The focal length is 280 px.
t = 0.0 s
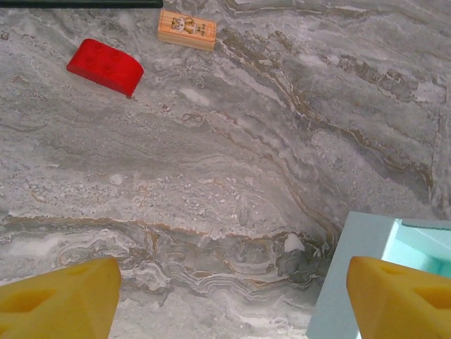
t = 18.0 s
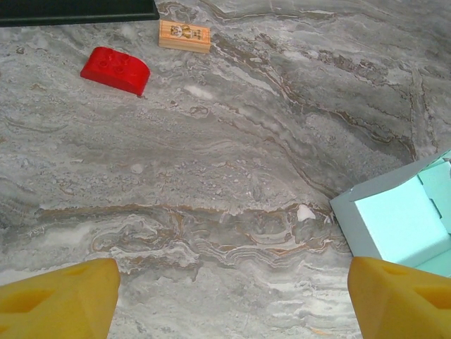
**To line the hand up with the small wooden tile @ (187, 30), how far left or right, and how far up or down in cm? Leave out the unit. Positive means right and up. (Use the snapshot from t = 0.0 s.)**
-4.8, 8.0

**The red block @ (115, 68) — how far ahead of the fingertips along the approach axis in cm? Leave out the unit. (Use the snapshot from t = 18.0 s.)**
22.3

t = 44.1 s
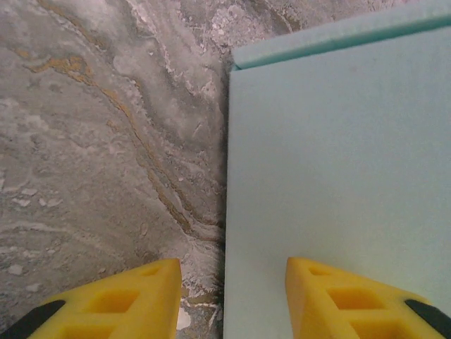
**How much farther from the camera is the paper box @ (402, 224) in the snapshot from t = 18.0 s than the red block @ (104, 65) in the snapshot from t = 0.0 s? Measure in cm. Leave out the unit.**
7.2

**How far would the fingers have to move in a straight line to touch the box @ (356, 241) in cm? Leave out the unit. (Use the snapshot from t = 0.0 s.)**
14.8

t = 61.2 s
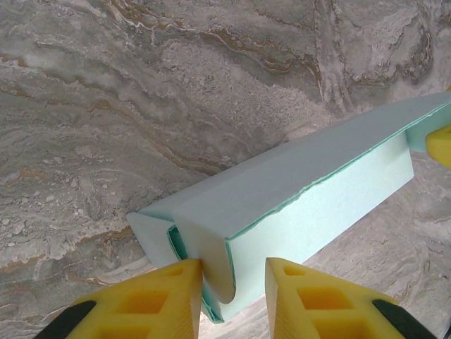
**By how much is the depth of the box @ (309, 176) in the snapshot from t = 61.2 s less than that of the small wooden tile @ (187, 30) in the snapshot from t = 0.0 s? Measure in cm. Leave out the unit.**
18.2

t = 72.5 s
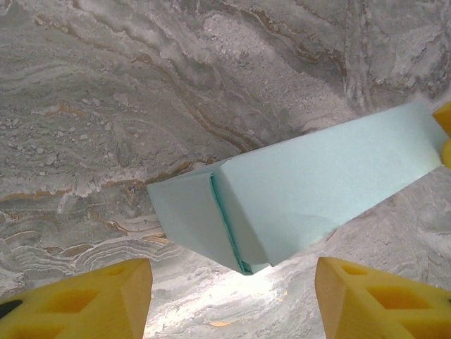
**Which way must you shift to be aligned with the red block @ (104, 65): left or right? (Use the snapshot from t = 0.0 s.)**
left

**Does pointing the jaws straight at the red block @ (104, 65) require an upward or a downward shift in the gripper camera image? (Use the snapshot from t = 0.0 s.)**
up

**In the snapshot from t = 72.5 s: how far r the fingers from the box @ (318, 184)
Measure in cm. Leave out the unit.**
4.7

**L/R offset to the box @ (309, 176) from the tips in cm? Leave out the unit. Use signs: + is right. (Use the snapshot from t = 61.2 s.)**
3.0

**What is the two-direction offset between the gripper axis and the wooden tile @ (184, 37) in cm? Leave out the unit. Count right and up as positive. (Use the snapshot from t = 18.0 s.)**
-5.6, 7.3

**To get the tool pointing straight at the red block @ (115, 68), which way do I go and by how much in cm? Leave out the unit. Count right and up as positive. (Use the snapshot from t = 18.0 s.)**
-11.9, 4.4

